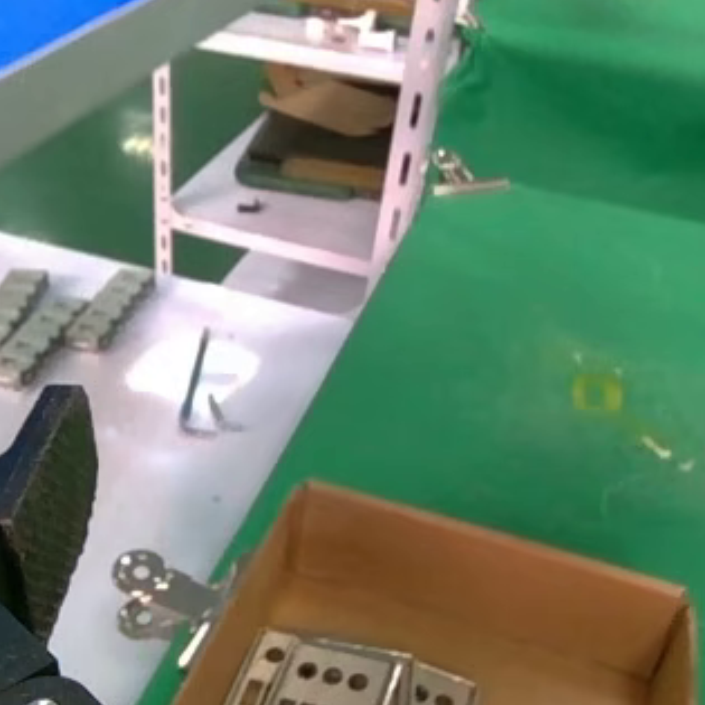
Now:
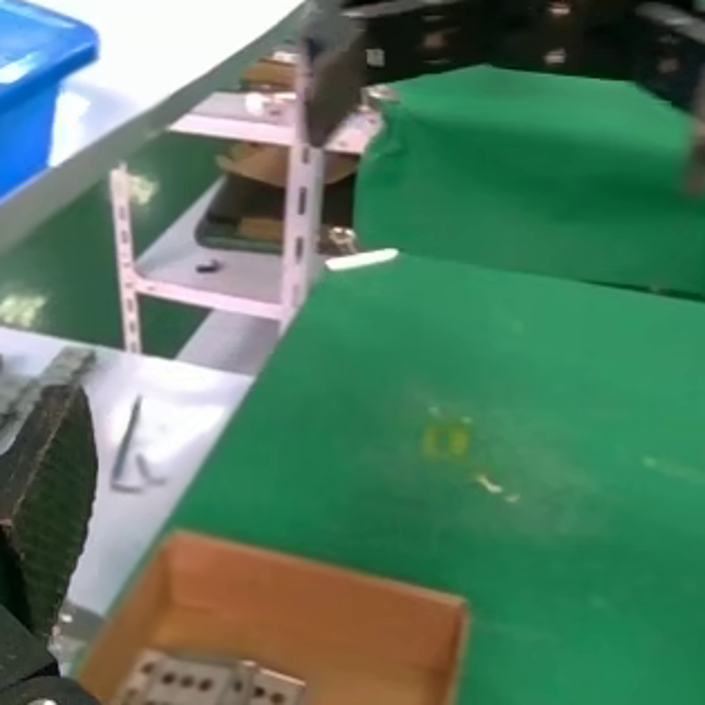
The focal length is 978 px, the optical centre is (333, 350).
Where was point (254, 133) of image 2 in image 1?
[314, 59]
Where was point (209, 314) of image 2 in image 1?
[246, 258]
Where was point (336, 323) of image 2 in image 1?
[450, 253]
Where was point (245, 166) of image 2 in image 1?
[289, 104]
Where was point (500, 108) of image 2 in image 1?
[597, 41]
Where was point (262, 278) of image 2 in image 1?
[310, 222]
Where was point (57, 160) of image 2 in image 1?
out of view
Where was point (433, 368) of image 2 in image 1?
[569, 309]
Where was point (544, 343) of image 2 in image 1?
[692, 290]
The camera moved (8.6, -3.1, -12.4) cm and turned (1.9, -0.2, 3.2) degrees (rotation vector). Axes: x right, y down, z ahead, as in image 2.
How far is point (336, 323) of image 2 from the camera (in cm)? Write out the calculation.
Match in image 1: (450, 253)
Lens distortion: small
Corrected for the turn = (450, 253) rotated by (-1.9, 0.2, -3.2) degrees = (448, 279)
Disparity in x = 448 − 336 = 112 px
Pixels from centre = 448 − 333 = 115 px
Depth = (focal length × move right − pixels from centre × move ahead) / disparity = (978 × 8.6 − 115 × (-12.4)) / 112 = (8410.8 − (-1426)) / 112 = 9836.8 / 112 = 87.8 cm
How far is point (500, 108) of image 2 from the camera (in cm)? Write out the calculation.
Match in image 1: (597, 41)
Lens distortion: small
Corrected for the turn = (597, 41) rotated by (-1.9, 0.2, -3.2) degrees = (581, 62)
Disparity in x = 581 − 500 = 81 px
Pixels from centre = 581 − 333 = 248 px
Depth = (focal length × move right − pixels from centre × move ahead) / disparity = (978 × 8.6 − 248 × (-12.4)) / 81 = (8410.8 − (-3075.2)) / 81 = 11486 / 81 = 141.8 cm
